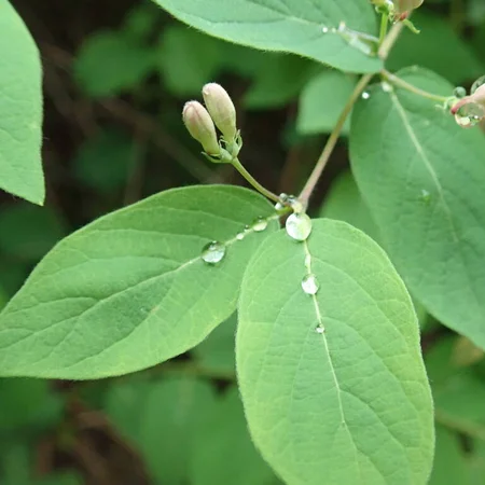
How far apart are the plant stem at (x=333, y=140) and the small leaf at (x=439, y=208) in real space, point to point?
(A) 2.0cm
(B) 0.5cm
(C) 1.0cm
(D) 4.1cm
A
